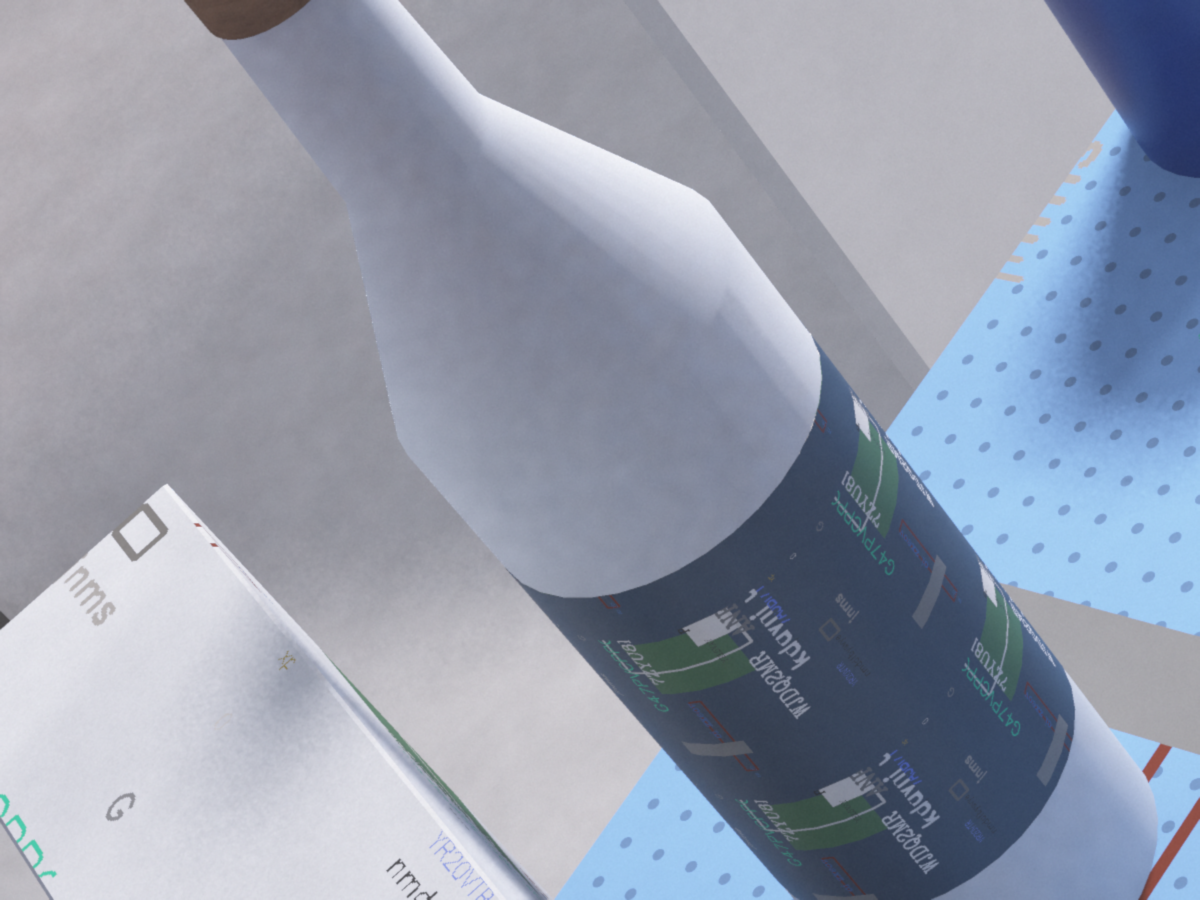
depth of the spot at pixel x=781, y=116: 223.2 cm
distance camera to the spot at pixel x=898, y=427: 104.0 cm
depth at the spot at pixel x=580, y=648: 84.1 cm
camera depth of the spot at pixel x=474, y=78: 303.3 cm
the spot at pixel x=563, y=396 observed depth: 78.2 cm
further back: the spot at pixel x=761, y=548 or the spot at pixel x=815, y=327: the spot at pixel x=815, y=327
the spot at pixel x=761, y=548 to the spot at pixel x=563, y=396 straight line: 5.5 cm
